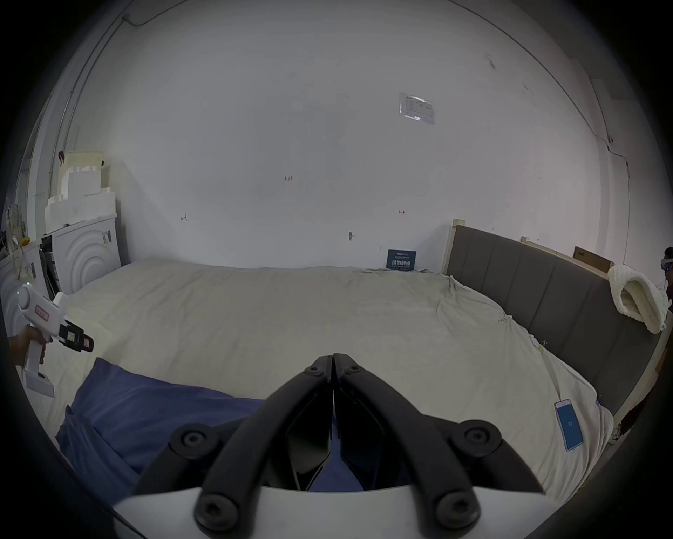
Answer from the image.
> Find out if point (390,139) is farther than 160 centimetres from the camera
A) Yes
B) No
B
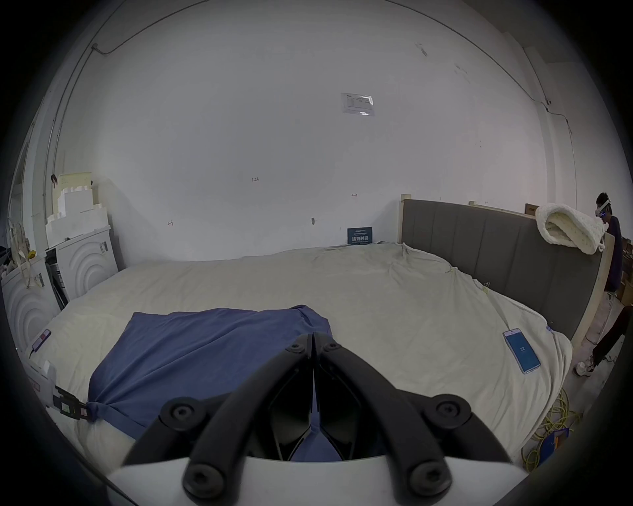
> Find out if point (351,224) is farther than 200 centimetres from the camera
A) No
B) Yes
A
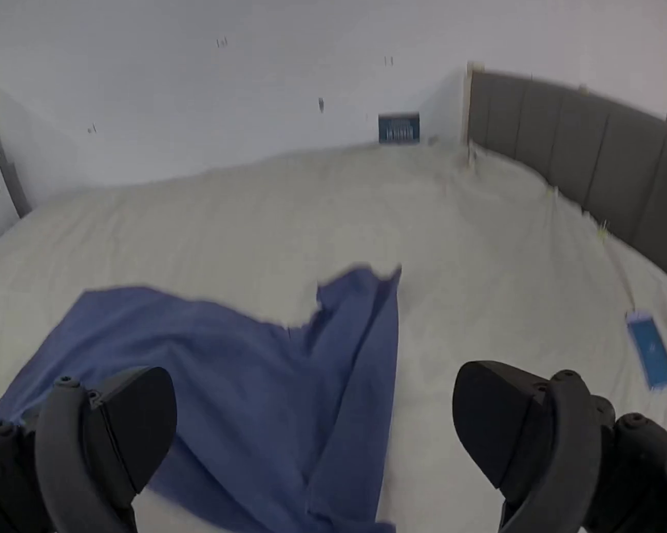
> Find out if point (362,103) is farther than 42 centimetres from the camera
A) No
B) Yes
B
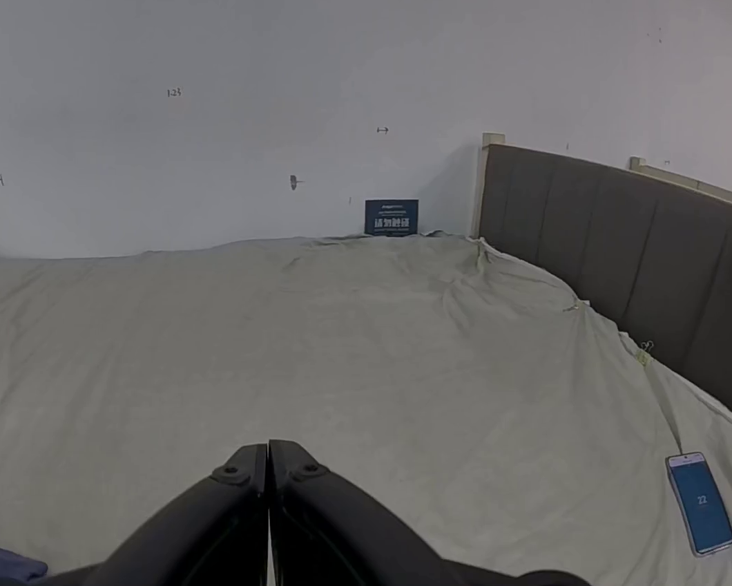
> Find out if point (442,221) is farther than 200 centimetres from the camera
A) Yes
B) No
B
